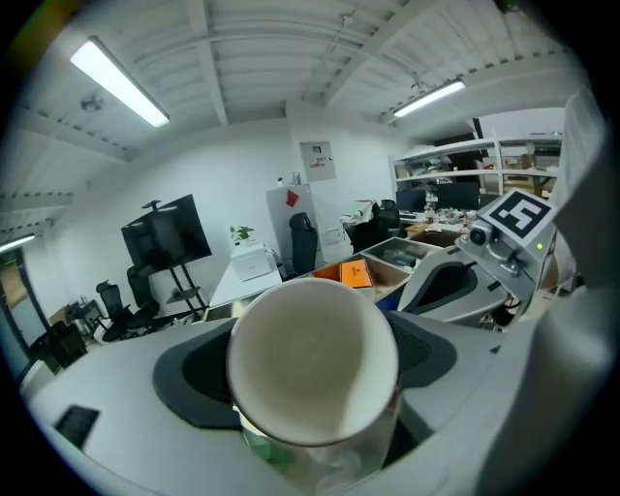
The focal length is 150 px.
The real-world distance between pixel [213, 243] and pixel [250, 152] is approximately 141 centimetres.
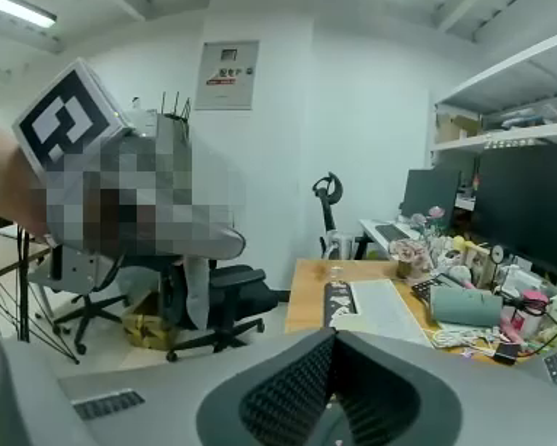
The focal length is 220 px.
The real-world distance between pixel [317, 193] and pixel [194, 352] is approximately 125 centimetres.
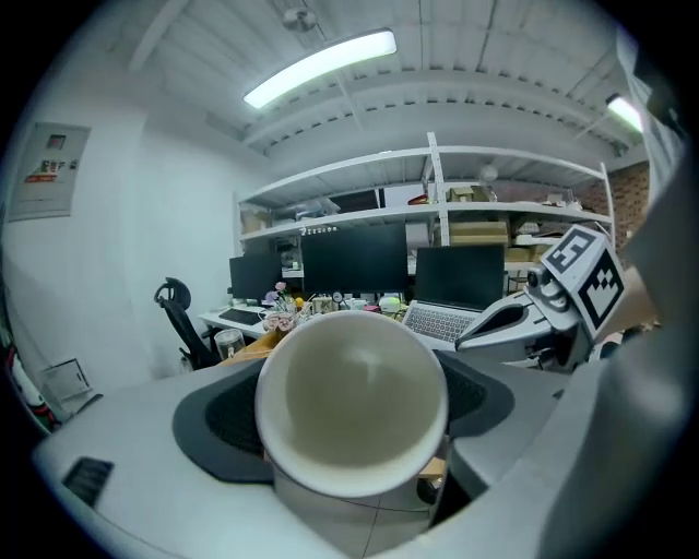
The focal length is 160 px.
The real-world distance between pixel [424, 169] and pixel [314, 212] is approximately 108 centimetres.
